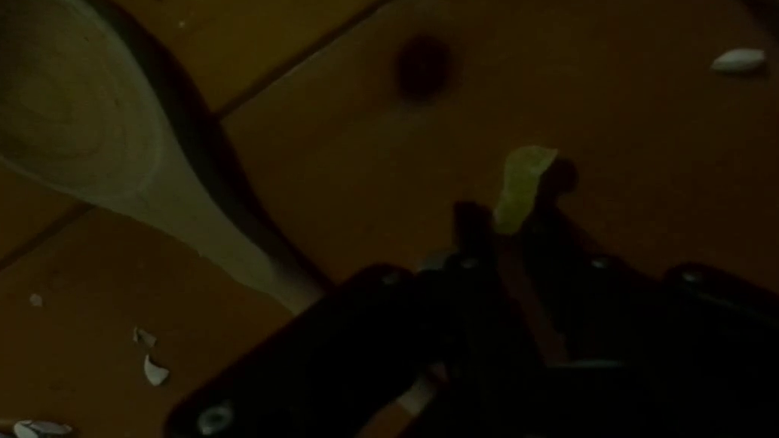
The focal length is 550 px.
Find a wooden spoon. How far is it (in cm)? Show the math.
Pixel: (116, 148)
Endpoints: (92, 204), (169, 53)
Apparent size = √((169 − 92)² + (204 − 53)²) = 169 px
Actual size ≈ 5.0 cm
Distance = focal length × actual size / apparent size = 550 × 5.0 / 169 = 16.3 cm
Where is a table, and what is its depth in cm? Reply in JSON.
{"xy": [342, 129], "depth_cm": 16.4}
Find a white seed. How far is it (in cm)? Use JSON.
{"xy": [738, 61], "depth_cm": 14.8}
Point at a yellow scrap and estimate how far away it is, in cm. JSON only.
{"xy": [522, 187], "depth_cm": 16.2}
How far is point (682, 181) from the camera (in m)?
0.161
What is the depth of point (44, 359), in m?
0.200
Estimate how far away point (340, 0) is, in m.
0.153
